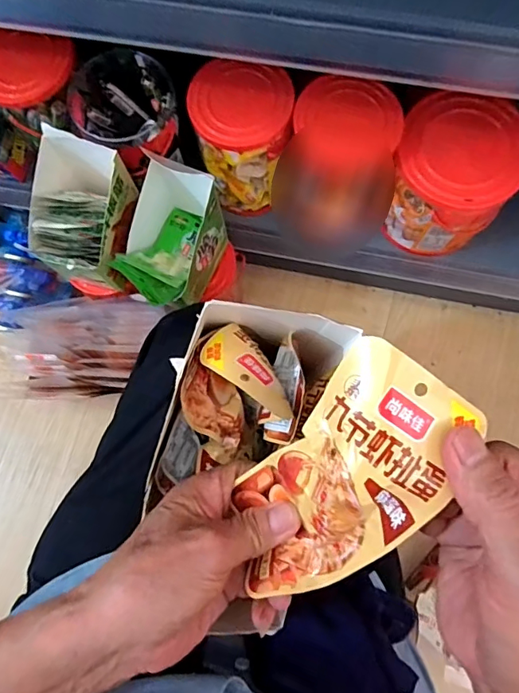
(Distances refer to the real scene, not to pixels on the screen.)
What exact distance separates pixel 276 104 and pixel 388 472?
526mm

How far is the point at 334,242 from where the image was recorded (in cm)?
78.8

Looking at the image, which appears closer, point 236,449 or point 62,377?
point 236,449

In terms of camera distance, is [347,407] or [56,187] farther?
[56,187]

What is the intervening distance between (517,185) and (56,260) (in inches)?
22.92

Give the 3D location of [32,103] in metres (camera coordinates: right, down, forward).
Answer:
(-0.289, -0.309, 0.619)

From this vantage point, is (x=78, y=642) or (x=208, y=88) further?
(x=208, y=88)

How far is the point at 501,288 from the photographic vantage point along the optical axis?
76.5cm

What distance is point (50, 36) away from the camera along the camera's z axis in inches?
22.84

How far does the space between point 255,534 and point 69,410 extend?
2.289ft

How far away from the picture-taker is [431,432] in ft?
0.681

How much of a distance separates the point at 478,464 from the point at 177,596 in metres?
0.148

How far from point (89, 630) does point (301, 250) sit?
675 mm

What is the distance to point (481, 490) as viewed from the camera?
7.58 inches

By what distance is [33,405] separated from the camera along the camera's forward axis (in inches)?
34.52

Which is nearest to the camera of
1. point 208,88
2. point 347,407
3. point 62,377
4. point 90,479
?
point 347,407

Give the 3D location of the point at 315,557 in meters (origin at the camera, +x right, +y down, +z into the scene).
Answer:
(0.029, 0.109, 0.252)

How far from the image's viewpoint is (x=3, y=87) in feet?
1.988

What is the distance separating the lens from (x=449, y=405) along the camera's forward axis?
209 millimetres

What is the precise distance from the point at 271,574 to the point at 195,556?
0.149 ft

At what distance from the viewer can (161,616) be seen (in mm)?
228

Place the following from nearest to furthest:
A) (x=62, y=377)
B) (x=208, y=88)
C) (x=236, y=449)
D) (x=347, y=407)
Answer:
1. (x=347, y=407)
2. (x=236, y=449)
3. (x=208, y=88)
4. (x=62, y=377)

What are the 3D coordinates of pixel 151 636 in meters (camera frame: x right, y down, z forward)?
(-0.051, 0.137, 0.230)
